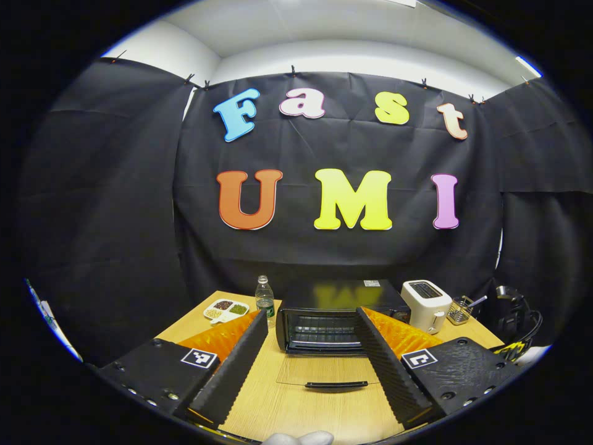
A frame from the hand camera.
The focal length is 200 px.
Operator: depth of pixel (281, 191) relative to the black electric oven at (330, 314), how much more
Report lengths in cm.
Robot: Something like 46.1 cm.
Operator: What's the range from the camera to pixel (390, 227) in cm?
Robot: The depth is 79.6 cm.
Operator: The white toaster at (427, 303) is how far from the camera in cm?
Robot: It's roughly 43.7 cm from the lens.
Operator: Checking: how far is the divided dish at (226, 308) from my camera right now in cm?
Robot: I'd say 67.1 cm.
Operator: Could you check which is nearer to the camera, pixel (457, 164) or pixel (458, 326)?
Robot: Pixel (458, 326), it seems.
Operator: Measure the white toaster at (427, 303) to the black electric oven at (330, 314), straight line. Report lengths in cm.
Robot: Roughly 30.4 cm in a straight line.
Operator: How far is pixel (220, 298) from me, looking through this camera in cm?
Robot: Somewhere near 79.1 cm.
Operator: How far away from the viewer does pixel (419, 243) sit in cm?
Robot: Looks like 76.5 cm.
